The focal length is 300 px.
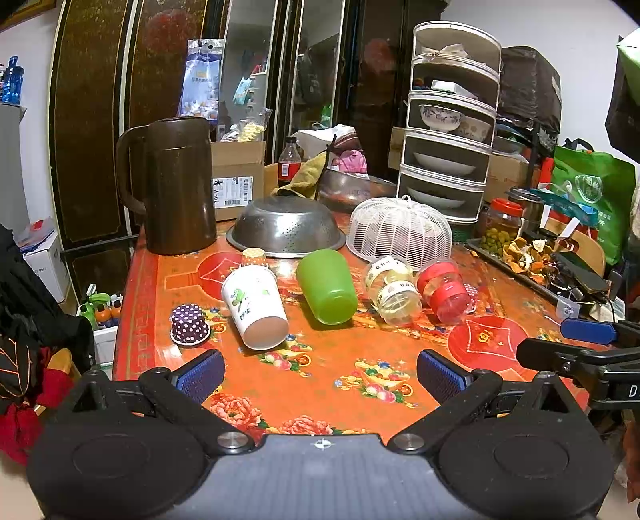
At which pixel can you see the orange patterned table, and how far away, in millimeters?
(320, 368), 310 millimeters

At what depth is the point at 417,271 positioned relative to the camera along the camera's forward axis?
519mm

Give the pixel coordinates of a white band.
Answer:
(394, 291)

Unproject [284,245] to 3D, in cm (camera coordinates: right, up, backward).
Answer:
(-6.5, 6.9, -54.3)

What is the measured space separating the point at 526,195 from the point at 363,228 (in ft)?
1.442

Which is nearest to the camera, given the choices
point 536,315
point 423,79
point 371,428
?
point 371,428

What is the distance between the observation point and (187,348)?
311 millimetres

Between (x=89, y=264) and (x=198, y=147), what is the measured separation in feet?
2.850

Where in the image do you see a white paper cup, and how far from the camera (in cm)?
(254, 306), 30.1 cm

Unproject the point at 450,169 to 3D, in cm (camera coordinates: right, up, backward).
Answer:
(31.7, 27.6, -63.6)

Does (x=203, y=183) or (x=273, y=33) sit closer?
(x=203, y=183)

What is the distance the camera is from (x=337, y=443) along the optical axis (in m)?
0.060

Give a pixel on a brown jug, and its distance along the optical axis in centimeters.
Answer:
(176,184), 47.2 centimeters

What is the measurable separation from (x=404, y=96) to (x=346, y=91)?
0.361m

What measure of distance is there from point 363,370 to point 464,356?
0.449 feet

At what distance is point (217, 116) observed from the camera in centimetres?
91.5

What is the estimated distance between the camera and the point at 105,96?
68.8 centimetres

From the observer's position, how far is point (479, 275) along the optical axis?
550 mm

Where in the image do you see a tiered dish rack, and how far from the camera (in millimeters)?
[452, 132], 590 millimeters

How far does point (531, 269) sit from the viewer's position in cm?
51.9

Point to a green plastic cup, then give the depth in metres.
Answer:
[326, 291], 0.346 metres

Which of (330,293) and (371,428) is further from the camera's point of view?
(330,293)

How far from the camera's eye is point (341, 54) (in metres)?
1.025
